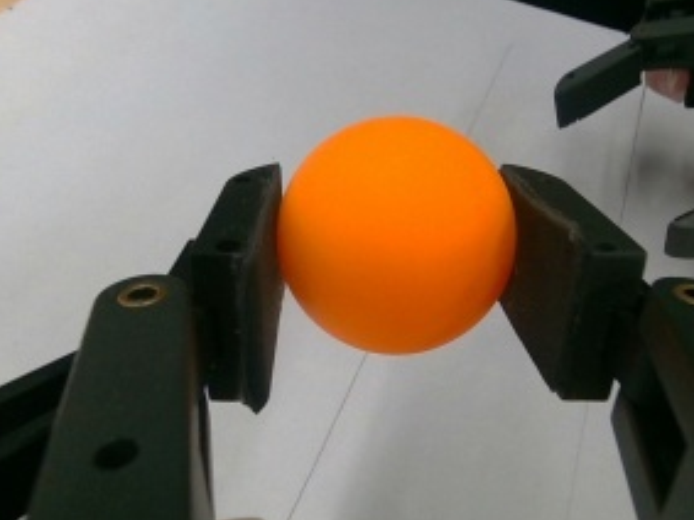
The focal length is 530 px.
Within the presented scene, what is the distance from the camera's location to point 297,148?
0.956ft

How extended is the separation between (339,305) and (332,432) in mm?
142

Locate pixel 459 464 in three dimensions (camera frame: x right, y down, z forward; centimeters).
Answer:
(4.3, 7.8, 20.2)

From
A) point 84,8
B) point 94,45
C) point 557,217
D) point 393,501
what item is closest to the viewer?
point 557,217

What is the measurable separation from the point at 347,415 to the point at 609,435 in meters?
0.11

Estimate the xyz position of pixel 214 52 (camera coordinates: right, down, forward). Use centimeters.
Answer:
(-8.3, -13.1, 33.5)

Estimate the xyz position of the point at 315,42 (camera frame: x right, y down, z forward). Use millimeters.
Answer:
(-21, -144, 351)

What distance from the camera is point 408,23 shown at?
1.231 ft

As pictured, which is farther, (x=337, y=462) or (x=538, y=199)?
(x=337, y=462)

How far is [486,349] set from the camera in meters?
0.23

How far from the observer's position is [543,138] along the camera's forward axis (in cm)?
31.5

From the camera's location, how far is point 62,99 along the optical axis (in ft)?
0.97

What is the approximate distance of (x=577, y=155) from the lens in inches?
12.17

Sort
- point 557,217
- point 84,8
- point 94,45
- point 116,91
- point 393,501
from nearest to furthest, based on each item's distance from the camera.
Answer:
point 557,217, point 393,501, point 116,91, point 94,45, point 84,8

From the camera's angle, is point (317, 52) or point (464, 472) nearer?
point (464, 472)

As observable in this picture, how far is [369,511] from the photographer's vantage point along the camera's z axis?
0.19 meters

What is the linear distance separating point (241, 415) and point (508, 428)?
0.11 m

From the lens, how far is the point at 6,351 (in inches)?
8.24

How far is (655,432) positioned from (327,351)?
0.17 m

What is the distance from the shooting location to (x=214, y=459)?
19.5 centimetres

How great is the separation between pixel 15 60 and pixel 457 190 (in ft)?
1.10

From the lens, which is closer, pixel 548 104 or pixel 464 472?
pixel 464 472

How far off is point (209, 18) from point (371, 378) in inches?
10.68
